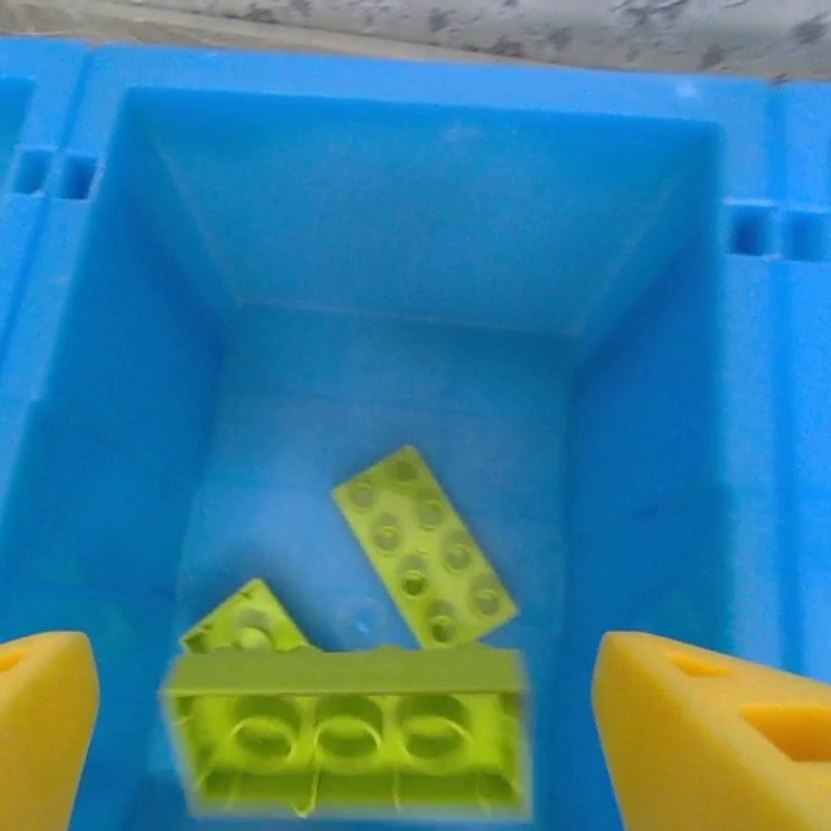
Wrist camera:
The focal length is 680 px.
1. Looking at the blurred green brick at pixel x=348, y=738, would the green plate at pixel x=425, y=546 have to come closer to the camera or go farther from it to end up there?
Closer.
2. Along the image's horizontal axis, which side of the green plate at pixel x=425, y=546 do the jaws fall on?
Left.
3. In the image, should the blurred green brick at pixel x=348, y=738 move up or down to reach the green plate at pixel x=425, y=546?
Up.
